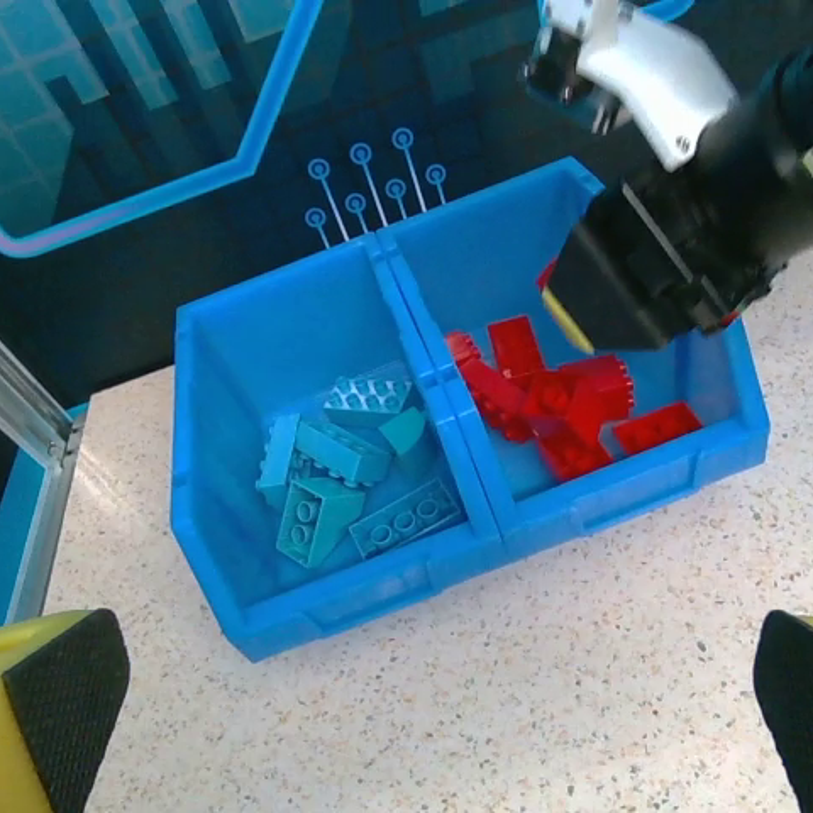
After a horizontal mirror of the image, is the small blue brick located at x=341, y=453 found to the left or right of the red lego located at x=673, y=422? Answer: right
If the blue lego located at x=322, y=507 should be pushed toward the red lego located at x=673, y=422, do the fingers go on its right or left side in the camera image? Answer: left
